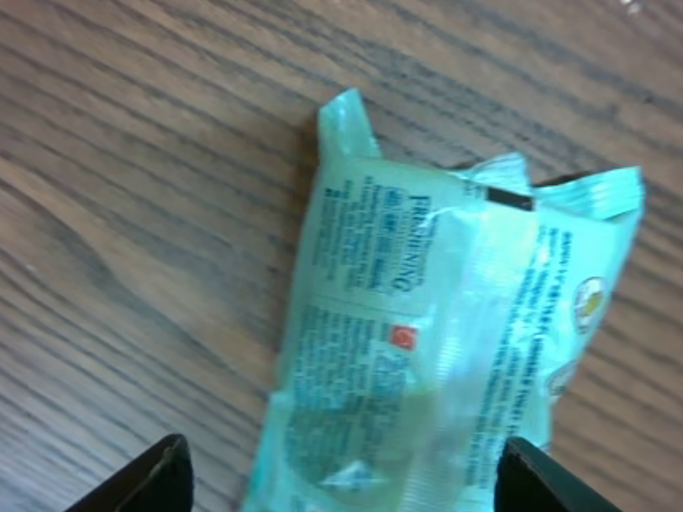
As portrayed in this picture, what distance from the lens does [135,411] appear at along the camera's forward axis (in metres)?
0.142

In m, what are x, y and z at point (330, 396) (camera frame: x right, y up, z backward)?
(-0.002, -0.031, -0.117)

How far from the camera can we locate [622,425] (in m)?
0.151

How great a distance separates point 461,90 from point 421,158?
21 millimetres

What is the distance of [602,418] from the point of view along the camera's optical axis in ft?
0.495

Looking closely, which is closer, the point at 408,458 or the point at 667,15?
the point at 408,458

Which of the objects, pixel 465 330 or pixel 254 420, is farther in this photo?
pixel 254 420

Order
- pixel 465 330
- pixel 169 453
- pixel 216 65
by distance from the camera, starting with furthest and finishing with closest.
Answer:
1. pixel 216 65
2. pixel 465 330
3. pixel 169 453

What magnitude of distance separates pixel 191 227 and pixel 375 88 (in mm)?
60

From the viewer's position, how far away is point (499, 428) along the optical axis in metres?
0.114

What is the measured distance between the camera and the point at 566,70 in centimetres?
14.4

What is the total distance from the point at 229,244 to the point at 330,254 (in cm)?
3.8

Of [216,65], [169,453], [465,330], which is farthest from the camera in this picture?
[216,65]

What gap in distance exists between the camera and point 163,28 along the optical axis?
137 millimetres

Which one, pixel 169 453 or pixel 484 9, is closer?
pixel 169 453

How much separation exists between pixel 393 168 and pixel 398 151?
0.032 meters

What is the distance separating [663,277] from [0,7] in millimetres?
188

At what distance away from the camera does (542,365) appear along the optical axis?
0.115 meters

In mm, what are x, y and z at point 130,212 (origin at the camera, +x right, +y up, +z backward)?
(-54, 11, -139)

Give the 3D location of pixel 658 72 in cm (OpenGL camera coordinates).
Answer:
(8.6, 5.0, -14.6)

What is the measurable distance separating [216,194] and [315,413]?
61mm

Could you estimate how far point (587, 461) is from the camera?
0.151 m

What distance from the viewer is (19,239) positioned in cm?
13.7
